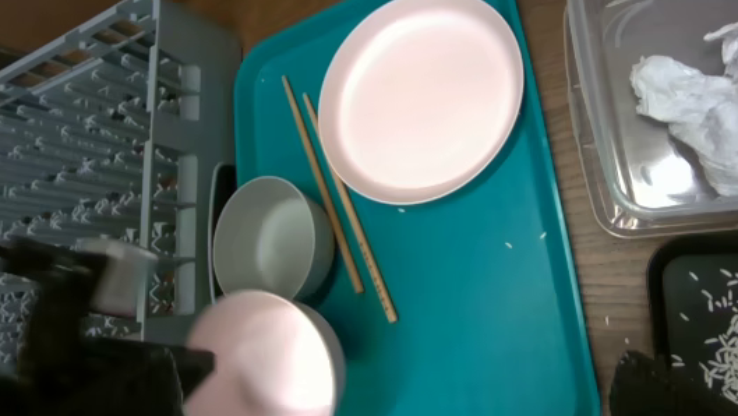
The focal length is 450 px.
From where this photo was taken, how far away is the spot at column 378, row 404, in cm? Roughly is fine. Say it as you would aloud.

thirty-seven centimetres

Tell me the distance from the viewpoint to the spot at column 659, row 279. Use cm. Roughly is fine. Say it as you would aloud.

twenty-eight centimetres

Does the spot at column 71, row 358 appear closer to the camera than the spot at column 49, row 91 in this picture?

yes

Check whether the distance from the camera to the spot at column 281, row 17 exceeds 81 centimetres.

no

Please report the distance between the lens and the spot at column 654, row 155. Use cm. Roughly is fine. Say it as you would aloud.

twenty-nine centimetres

